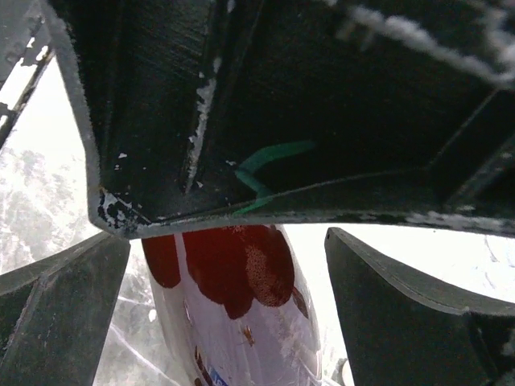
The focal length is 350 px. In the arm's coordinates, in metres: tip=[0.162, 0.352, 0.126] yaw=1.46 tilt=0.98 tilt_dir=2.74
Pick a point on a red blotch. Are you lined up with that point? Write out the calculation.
Red blotch: pixel (236, 305)
Where the gripper would land if lowered straight down: (224, 235)
Offset right in the image ≈ -0.012 m (measured in the arm's xy plane; from this camera angle, the point appears right of the landing spot)
Offset up in the image ≈ -0.017 m
Image right, in the arm's axes = (cos(yaw), sin(yaw)) = (cos(1.46), sin(1.46)) = (0.111, 0.994)
Image up, in the arm's axes = (-sin(yaw), cos(yaw)) = (-0.994, 0.111)
Move = offset right × image right + offset up × image up = -0.012 × (0.111, 0.994) + (-0.017) × (-0.994, 0.111) = (0.016, -0.014) m
Target = tip + move = (0.162, 0.352) + (0.016, -0.014) = (0.178, 0.338) m
Length of the move = √(0.016² + (-0.014)²) = 0.021 m
Lined up (within 0.02 m)? 0.021 ≥ 0.02, so no
